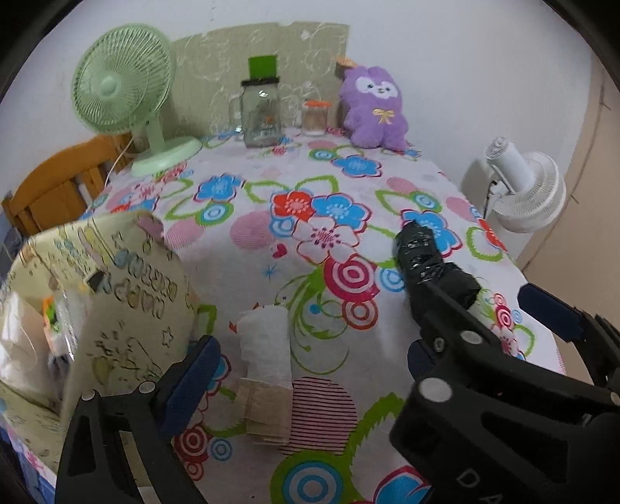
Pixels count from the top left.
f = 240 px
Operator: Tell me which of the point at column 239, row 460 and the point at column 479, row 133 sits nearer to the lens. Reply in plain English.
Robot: Weighing the point at column 239, row 460 against the point at column 479, row 133 for camera distance, the nearer is the point at column 239, row 460.
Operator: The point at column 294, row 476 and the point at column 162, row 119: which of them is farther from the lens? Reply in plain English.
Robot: Comparing the point at column 294, row 476 with the point at column 162, row 119, the object at greater depth is the point at column 162, row 119.
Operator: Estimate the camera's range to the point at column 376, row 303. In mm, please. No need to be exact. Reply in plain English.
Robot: The camera is separated from the point at column 376, row 303 by 189 mm.
